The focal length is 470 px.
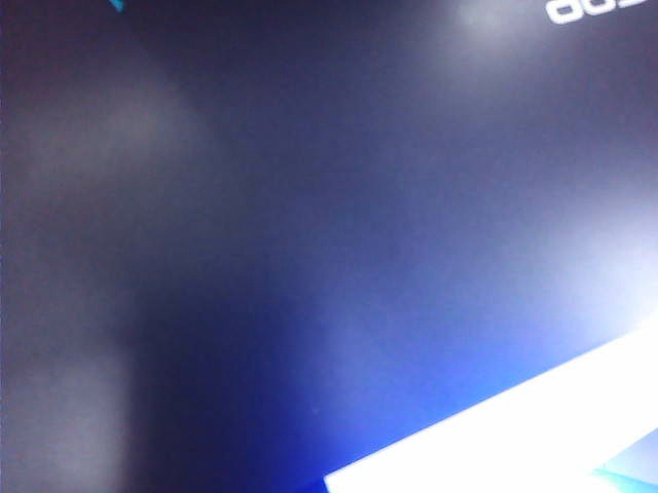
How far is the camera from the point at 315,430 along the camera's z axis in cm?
7.2

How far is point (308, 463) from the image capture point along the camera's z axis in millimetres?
72

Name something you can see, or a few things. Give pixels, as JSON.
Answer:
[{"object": "matte lid", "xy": [309, 258]}]
